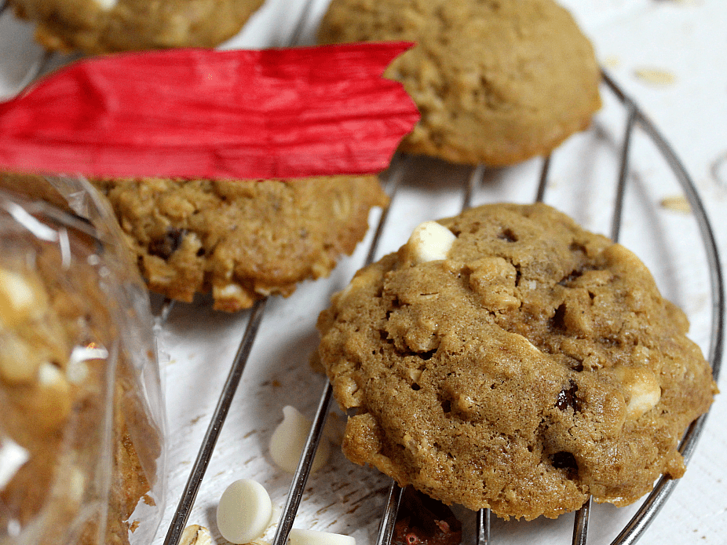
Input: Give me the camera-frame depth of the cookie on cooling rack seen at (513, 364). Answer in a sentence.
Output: Measured from the camera, the cookie on cooling rack seen at (513, 364) is 20.2 centimeters away.
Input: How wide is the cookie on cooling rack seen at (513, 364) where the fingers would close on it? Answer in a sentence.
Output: The breadth of the cookie on cooling rack seen at (513, 364) is about 6.9 centimeters.
